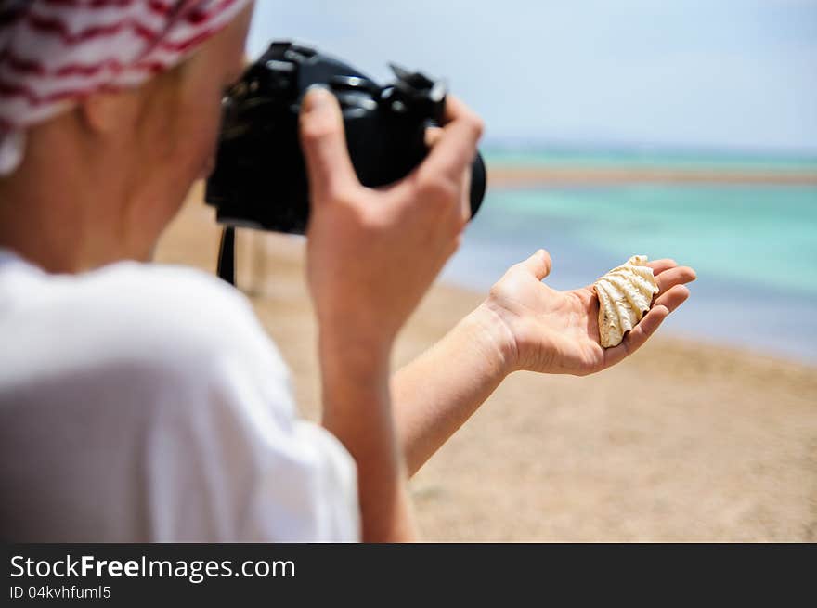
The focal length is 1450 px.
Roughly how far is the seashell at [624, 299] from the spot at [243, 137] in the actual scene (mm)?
roughly 399 millimeters
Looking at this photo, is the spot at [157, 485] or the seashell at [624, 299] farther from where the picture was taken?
the seashell at [624, 299]
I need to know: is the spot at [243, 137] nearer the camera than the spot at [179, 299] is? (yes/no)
no
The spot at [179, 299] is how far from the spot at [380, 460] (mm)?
roughly 134 millimeters
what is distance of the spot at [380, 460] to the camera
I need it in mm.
roughly 660 millimeters
